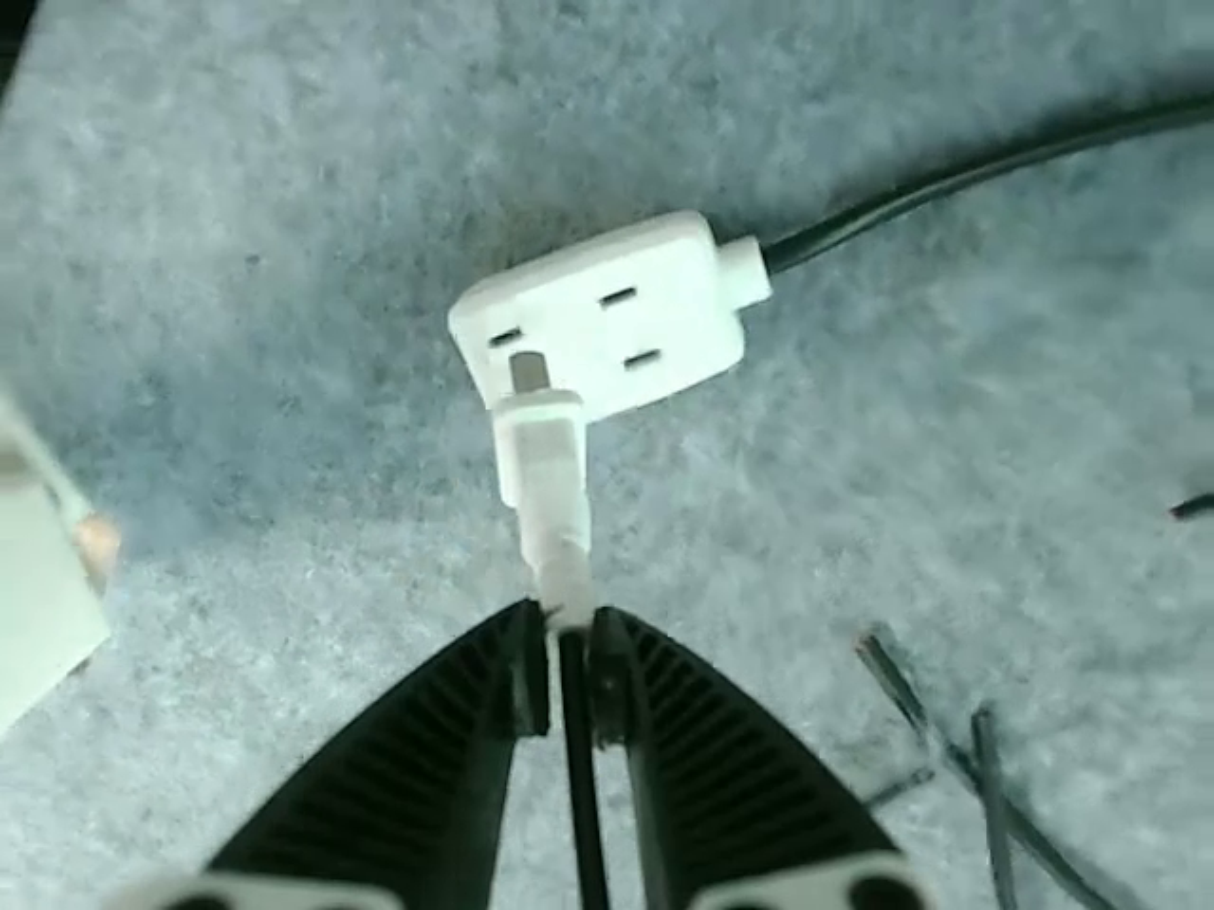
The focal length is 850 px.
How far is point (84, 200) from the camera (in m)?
0.170
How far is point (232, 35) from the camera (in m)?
0.155
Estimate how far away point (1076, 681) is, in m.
0.198
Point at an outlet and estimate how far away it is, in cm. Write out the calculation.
Position in the image: (626, 311)
Edges: (472, 373), (765, 269)
Size in pixels = √((765 − 472)² + (373 − 269)²) = 311 px
True size ≈ 5.9 cm
Distance = focal length × true size ÷ size in pixels = 850 × 5.9 ÷ 311 = 16.1 cm
